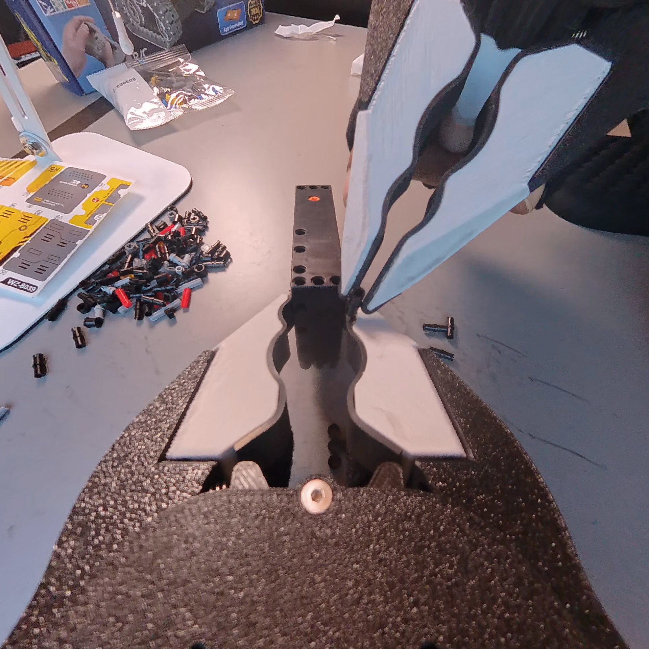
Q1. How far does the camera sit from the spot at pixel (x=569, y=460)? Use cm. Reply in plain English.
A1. It's about 15.7 centimeters away.

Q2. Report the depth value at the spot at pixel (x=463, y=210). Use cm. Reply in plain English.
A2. Estimated at 8.9 centimeters.

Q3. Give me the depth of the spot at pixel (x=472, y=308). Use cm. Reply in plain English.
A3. Somewhere near 20.4 centimeters.

